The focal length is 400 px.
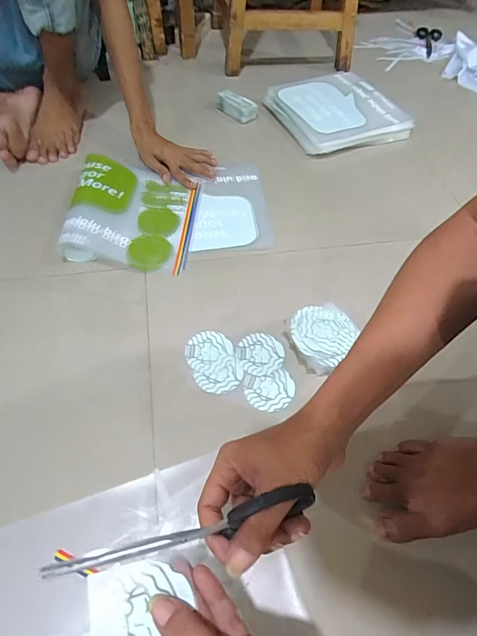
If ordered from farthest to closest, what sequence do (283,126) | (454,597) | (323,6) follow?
(323,6), (283,126), (454,597)

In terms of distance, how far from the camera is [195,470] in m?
0.475

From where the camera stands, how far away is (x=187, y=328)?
591 millimetres

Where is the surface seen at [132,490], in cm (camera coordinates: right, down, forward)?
(-12.0, 19.7, 45.6)

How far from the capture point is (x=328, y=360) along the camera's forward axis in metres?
0.536

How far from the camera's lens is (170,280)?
642mm

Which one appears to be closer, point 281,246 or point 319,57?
point 281,246

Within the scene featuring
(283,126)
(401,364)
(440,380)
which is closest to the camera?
(401,364)

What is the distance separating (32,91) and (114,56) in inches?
8.15

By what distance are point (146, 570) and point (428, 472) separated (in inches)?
12.60

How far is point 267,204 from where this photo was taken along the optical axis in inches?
29.66

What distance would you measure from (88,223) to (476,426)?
0.632 metres

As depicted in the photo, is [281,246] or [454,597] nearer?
[454,597]

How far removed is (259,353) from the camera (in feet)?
1.870

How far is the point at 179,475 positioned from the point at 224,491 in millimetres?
145

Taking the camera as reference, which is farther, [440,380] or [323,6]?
[323,6]

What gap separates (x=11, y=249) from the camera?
0.694 meters

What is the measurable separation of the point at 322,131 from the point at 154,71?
0.479 metres

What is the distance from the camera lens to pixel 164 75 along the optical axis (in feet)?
3.310

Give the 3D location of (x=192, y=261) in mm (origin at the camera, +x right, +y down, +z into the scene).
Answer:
(-77, -94, 665)

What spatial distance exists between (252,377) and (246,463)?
8.69 inches

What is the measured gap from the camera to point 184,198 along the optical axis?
2.441ft

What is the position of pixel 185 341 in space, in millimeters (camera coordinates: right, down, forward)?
(-77, 35, 580)
